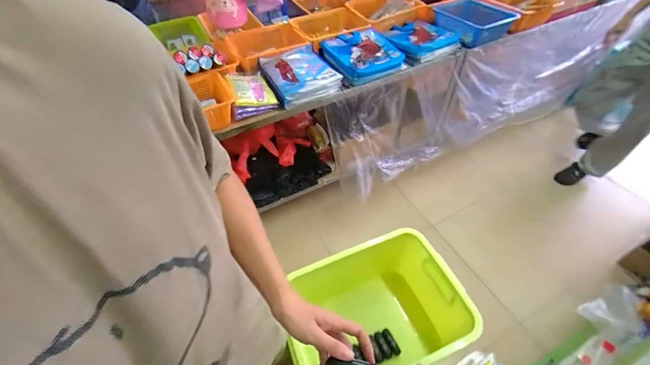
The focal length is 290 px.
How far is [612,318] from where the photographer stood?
3.907 ft

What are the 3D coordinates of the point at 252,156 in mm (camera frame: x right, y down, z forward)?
(-416, -150, 1666)

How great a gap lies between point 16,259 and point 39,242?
0.013 meters

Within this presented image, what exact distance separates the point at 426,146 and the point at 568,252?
39.91 inches

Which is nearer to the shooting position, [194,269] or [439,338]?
[194,269]

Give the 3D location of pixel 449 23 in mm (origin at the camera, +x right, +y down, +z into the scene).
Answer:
(721, -919, 1690)

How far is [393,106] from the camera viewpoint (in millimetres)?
1732

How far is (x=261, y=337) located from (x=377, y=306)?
0.639 m

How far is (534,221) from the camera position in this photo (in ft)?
6.120

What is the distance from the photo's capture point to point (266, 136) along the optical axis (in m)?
1.686

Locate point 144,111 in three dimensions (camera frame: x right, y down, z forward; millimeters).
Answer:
(-137, -54, 221)

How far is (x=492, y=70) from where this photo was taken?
6.257 feet

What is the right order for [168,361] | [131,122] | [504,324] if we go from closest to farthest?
[131,122]
[168,361]
[504,324]

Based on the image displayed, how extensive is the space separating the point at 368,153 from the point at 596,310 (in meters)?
1.217

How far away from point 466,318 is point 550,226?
51.58 inches

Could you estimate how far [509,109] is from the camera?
7.206 feet

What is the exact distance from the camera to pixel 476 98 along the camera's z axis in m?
2.030

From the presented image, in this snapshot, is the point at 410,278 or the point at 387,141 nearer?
the point at 410,278

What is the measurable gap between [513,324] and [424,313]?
704mm

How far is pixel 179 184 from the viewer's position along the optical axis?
0.886ft

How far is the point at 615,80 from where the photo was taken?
1.671 meters

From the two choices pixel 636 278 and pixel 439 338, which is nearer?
pixel 439 338

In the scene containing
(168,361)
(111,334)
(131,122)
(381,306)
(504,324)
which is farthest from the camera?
(504,324)
